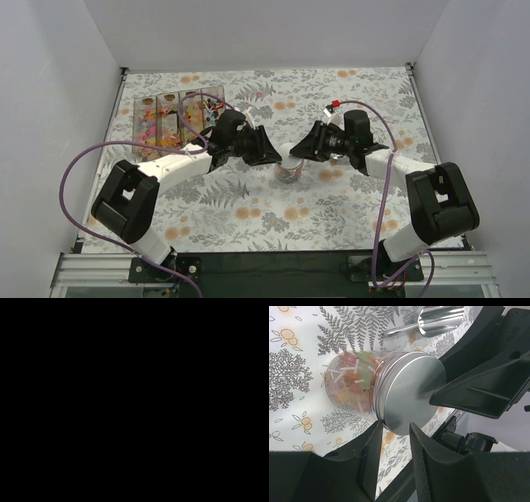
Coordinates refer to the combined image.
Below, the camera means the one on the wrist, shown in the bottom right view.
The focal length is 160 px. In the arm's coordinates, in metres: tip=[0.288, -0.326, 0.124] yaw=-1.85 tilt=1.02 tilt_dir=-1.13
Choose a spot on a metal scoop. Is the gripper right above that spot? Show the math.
Metal scoop: pixel (440, 320)
Spot straight below the gripper: (392, 424)
Gap right in the picture ≈ 0.194 m
Gap up in the picture ≈ 0.128 m
Picture right, in the arm's axes = (cos(yaw), sin(yaw)) = (cos(-1.85), sin(-1.85)) = (-0.276, -0.961)
Picture up, in the arm's axes = (-sin(yaw), cos(yaw)) = (0.961, -0.276)
Move = gap right × picture right + gap up × picture up = 0.194 × (-0.276, -0.961) + 0.128 × (0.961, -0.276) = (0.069, -0.222) m
Goal = tip + move = (0.288, -0.326) + (0.069, -0.222) = (0.357, -0.548) m
Length of the move = √(0.069² + (-0.222)²) = 0.232 m
Lined up (within 0.02 m)? 0.232 ≥ 0.02, so no
